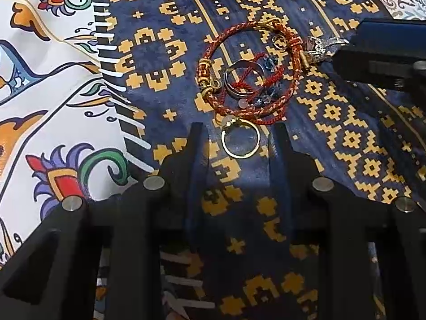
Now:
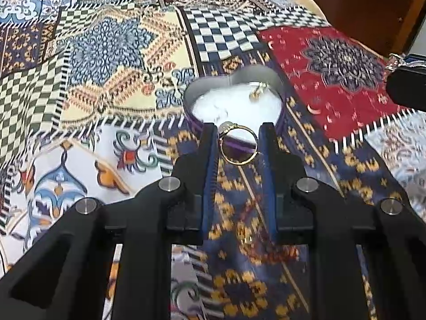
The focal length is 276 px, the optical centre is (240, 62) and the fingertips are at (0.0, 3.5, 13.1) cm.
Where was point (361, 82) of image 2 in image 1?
out of view
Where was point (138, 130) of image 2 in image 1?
out of view
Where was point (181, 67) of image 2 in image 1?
out of view
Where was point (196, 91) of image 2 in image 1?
out of view
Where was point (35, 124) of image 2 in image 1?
out of view
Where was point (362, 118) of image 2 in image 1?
out of view
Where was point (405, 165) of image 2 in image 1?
[409, 13]
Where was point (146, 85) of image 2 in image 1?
out of view
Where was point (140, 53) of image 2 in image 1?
out of view
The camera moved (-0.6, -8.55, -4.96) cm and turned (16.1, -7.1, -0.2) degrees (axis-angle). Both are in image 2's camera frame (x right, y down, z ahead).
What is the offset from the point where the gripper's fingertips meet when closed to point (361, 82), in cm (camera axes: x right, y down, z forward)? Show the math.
Match in image 1: out of view, so can't triangulate
Depth ~ 31.2 cm
Right of the camera ~ 14.7 cm
Down from the camera ~ 2.4 cm
From the fingertips = (right, down, depth) - fingertips = (14.7, 2.4, 31.2) - (0.0, 3.5, 13.1) = (14.7, -1.1, 18.1) cm
Would the fingertips close on that exact spot? no
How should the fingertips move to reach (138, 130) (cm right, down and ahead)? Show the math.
Match in image 1: out of view, so can't triangulate
Depth ~ 25.8 cm
Right of the camera ~ -10.2 cm
Down from the camera ~ 6.8 cm
From the fingertips = (right, down, depth) - fingertips = (-10.2, 6.8, 25.8) - (0.0, 3.5, 13.1) = (-10.2, 3.3, 12.7) cm
Would the fingertips close on that exact spot? no
